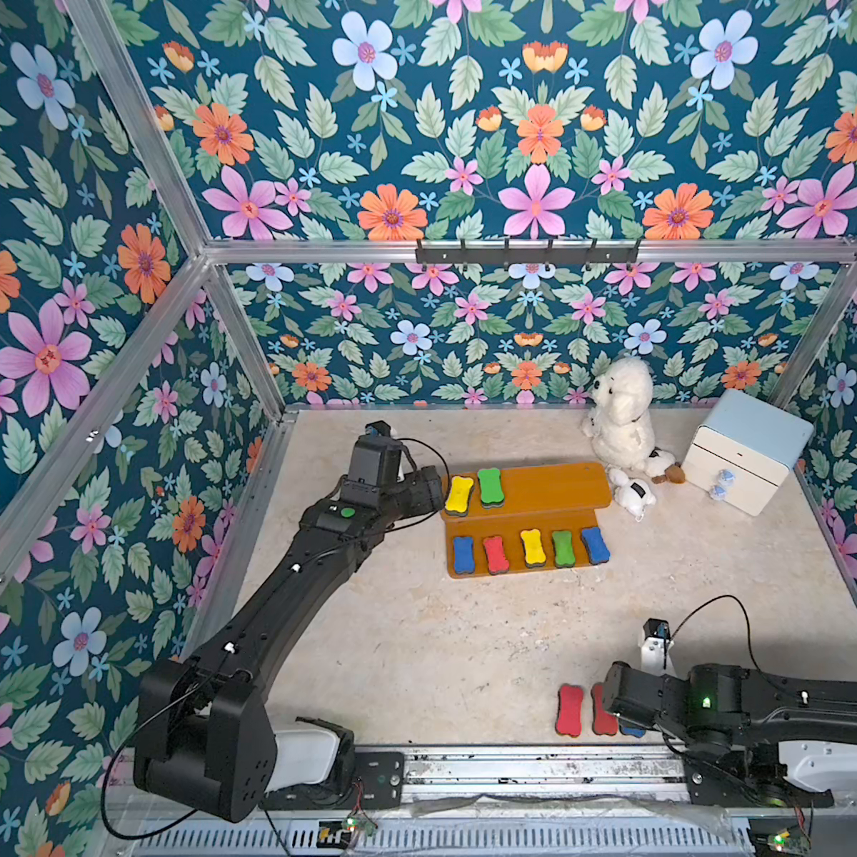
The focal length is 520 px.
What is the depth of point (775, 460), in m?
0.93
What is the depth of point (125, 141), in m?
0.79
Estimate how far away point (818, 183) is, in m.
0.88
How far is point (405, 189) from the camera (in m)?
0.88
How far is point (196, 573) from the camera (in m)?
0.97
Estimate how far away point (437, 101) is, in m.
0.78
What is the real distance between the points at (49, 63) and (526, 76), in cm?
61.5
